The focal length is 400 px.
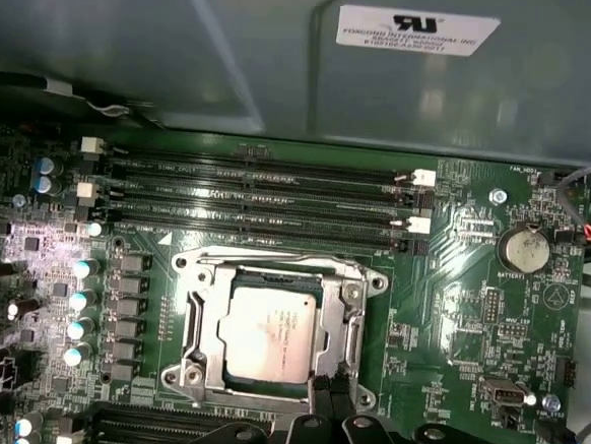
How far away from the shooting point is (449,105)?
0.411 ft

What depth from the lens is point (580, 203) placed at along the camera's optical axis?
0.616 feet

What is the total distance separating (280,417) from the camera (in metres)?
0.190

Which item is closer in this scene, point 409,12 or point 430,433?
point 409,12

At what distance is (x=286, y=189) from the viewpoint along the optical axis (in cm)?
18.9

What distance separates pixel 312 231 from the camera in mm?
190

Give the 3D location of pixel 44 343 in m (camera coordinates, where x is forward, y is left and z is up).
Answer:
(0.196, 0.123, -0.060)

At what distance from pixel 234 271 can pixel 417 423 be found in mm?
114

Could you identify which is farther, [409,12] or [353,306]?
[353,306]

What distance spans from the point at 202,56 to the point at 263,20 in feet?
0.123

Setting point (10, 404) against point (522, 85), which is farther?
point (10, 404)

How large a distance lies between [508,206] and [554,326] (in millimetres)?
61

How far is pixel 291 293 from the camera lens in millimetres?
184

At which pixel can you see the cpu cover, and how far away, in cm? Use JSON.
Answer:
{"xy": [349, 314], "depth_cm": 18.6}

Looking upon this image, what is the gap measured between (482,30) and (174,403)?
7.69 inches

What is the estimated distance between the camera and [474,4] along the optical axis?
0.232 ft

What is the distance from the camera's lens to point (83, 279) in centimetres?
19.5

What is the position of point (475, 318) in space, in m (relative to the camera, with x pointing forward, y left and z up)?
(0.189, -0.085, -0.046)
